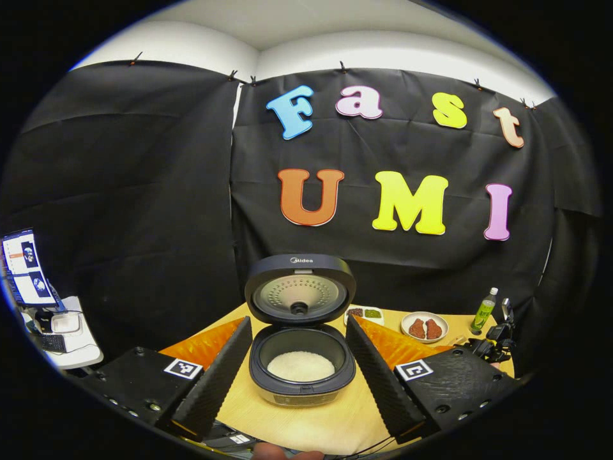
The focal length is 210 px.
Would you say the point at (x=391, y=234) or the open rice cooker at pixel (x=300, y=339) is farther from the camera?
=> the point at (x=391, y=234)
The point at (x=304, y=236) — depth?
=> 97.5 centimetres
Which is farther from the spot the photo was taken from, the point at (x=294, y=249) or the point at (x=149, y=186)?
=> the point at (x=294, y=249)
Does the point at (x=385, y=285) lie beyond 50 centimetres of the camera?
=> yes
distance from the open rice cooker at pixel (x=300, y=339) to the point at (x=386, y=129)?
=> 96.1 centimetres
distance from camera to the point at (x=386, y=129)?
=> 76.0 centimetres
Check whether the distance from the camera to the point at (x=430, y=204) is below 50 centimetres.
=> no
How much distance lies between the point at (x=304, y=236) and the point at (x=149, y=186), point to point?
=> 77.5 centimetres
